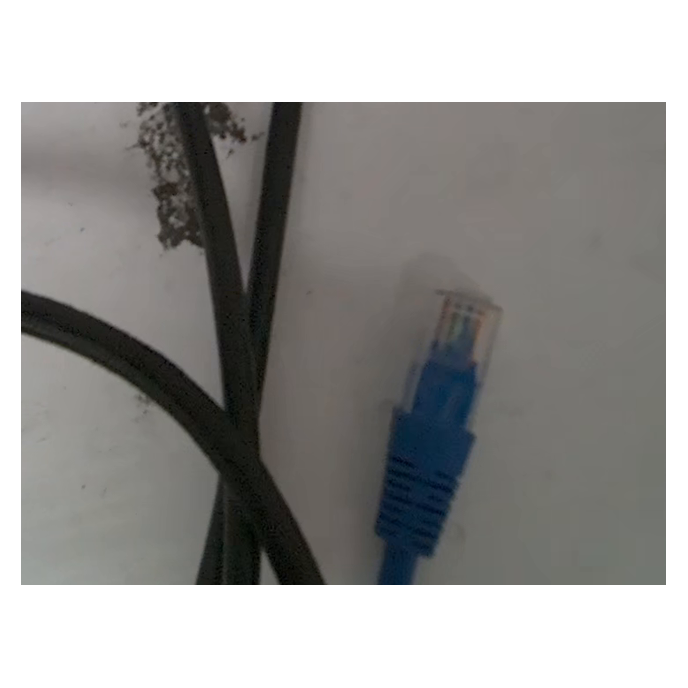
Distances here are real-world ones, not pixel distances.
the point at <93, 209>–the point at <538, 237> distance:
9.1 cm
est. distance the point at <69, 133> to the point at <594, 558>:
13.1 cm
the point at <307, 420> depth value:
12.1 cm
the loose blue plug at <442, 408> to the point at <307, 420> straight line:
2.5 cm
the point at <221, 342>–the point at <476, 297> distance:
4.9 cm
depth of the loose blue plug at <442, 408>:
11.8 cm
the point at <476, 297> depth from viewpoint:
12.2 cm
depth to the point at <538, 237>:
12.2 cm
